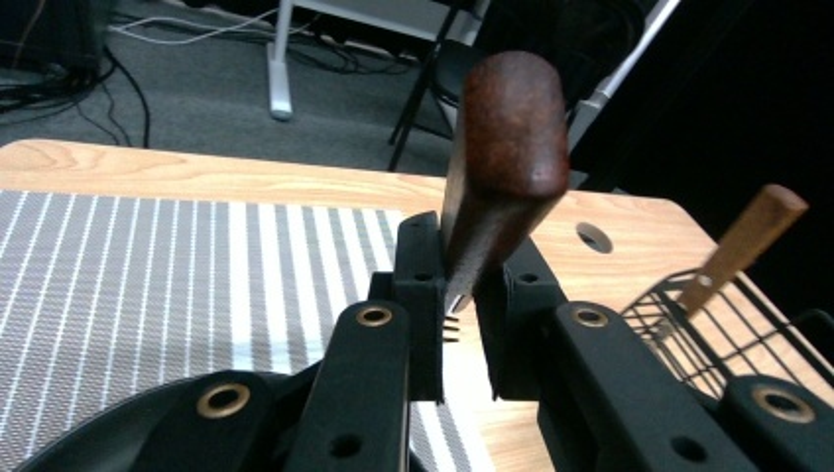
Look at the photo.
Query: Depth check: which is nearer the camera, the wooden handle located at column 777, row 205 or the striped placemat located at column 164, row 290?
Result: The wooden handle, I think.
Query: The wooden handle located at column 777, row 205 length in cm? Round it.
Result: I'd say 8 centimetres.
